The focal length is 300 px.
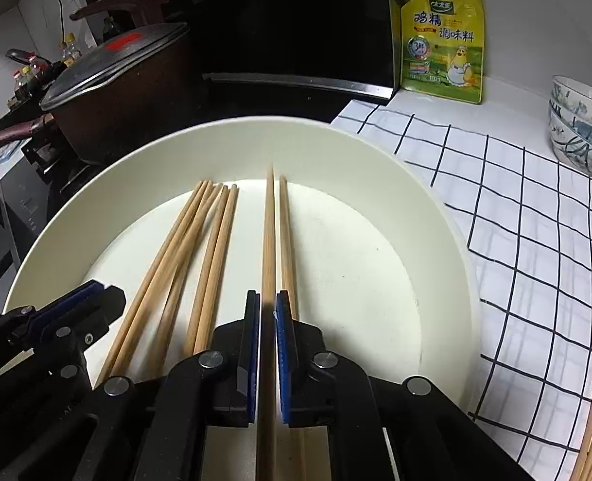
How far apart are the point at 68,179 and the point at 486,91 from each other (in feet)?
1.936

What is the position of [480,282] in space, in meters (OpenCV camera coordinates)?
(0.140, 0.032, 0.192)

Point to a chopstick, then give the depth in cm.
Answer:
[269,232], 21.2 cm

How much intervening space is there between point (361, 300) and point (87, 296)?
152 mm

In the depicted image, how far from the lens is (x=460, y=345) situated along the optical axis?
0.105 meters

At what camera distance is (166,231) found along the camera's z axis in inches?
9.20

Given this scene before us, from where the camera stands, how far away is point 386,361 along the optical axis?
150mm

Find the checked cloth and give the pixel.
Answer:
(531,217)

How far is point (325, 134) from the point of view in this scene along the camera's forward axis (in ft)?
0.647

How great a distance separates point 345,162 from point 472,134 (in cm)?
19.1

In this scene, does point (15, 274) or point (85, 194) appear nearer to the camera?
point (85, 194)

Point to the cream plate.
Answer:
(449, 242)

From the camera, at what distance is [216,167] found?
0.246m

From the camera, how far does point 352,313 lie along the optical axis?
17.1cm

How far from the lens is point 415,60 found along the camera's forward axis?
0.351 meters

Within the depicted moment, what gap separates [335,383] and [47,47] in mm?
1564

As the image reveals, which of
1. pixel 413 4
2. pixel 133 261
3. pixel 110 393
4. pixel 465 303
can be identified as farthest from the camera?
pixel 413 4

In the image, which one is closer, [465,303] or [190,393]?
[190,393]

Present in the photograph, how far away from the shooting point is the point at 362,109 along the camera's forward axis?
0.329 m

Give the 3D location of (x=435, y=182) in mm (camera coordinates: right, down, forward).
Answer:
(132, -52, 255)
